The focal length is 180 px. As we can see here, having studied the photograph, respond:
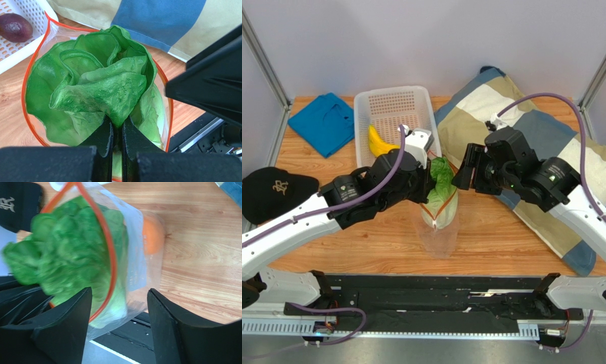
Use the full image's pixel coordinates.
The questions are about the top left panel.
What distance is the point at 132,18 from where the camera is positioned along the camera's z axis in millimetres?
379

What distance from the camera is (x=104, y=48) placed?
15.0 cm

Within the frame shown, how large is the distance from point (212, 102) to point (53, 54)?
131mm

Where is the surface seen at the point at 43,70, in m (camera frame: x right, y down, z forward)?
(-0.066, -0.018, 0.148)

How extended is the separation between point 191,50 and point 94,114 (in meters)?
0.386

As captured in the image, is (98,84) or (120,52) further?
(120,52)

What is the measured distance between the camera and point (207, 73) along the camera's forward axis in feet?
0.387

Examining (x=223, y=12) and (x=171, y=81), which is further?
(x=223, y=12)

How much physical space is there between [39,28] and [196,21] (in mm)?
338

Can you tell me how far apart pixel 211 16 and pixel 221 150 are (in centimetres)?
33.5

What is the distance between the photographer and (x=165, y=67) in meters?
0.478

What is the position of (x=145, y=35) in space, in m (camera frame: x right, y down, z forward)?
(0.059, -0.133, 0.424)

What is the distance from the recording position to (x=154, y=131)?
0.126 metres

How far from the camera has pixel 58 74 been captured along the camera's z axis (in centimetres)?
14.7

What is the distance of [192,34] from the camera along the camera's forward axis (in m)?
0.398

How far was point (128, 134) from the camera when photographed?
9.7 centimetres

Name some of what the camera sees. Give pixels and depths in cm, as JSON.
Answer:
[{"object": "dark purple fruit", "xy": [13, 27], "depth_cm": 34.0}, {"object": "lettuce leaf", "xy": [98, 79], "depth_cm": 12.3}]

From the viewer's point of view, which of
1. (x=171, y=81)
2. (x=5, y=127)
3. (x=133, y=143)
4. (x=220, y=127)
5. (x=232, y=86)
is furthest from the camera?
(x=220, y=127)
